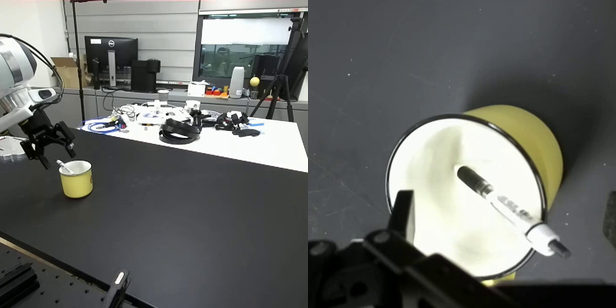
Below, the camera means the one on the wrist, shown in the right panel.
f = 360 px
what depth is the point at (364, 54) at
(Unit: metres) 0.31 m.
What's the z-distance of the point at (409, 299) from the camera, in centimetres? 9 cm.
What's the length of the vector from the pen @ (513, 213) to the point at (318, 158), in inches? 10 in.
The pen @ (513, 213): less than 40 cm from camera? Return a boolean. True
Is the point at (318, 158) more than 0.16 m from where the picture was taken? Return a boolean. True
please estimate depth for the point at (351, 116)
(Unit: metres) 0.33 m.
